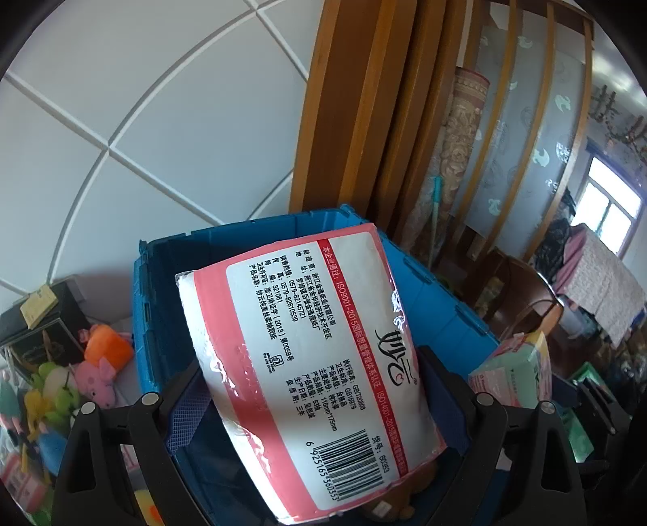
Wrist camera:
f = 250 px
Prompt: camera-to-pixel (x=352, y=220) minus camera-to-pixel (x=148, y=312)? Reply in plain English.
Response: 25.8cm farther.

Prompt: Based on this photo, what's the distance between pixel (x=352, y=220) and pixel (x=148, y=312)? Reply in plain English.
Response: About 39.5cm, straight-line.

Prompt: What is the distance between the camera and pixel (x=226, y=75)? Reply in plain English.
Response: It's 37.4cm away.

Prompt: 20cm: is pixel (x=247, y=93) farther than that from the camera? True or false?
Response: True.

Prompt: Which one's further back, pixel (x=243, y=285) or pixel (x=320, y=113)? Reply in plain English.
Response: That would be pixel (x=320, y=113).

